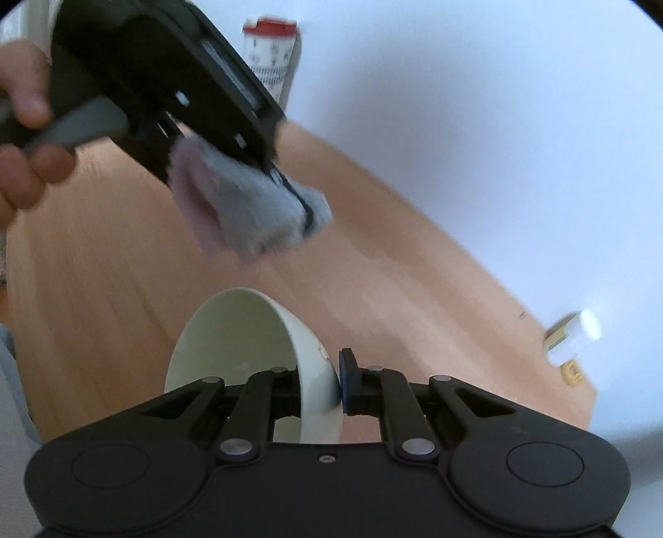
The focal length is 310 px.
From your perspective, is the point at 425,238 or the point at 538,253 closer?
the point at 538,253

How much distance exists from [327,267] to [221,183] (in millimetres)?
200

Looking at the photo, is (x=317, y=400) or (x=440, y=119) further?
(x=440, y=119)

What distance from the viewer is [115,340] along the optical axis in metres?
0.231

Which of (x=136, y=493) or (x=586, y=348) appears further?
(x=586, y=348)

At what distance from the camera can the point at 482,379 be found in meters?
0.289

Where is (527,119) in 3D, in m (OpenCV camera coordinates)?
(0.207, -0.181, 0.245)

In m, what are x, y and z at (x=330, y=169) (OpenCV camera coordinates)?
(-0.004, -0.179, 0.441)

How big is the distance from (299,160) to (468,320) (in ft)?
1.074

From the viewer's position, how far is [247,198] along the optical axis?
143mm

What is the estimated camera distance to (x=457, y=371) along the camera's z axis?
0.289 metres

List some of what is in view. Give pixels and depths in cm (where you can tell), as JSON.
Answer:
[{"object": "red band", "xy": [272, 28]}, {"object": "small white-capped bottle", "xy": [573, 335], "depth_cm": 27.5}, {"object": "cloth", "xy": [248, 211], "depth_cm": 14.6}, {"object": "pale cream bowl", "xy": [235, 339], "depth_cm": 15.8}]

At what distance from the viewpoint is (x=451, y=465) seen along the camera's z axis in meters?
0.049

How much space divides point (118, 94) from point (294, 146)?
393 mm

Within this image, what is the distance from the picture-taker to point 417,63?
0.299 m

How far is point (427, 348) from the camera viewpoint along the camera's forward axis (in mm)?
298

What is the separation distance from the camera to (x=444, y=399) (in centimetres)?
7.8

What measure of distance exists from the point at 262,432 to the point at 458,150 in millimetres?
375
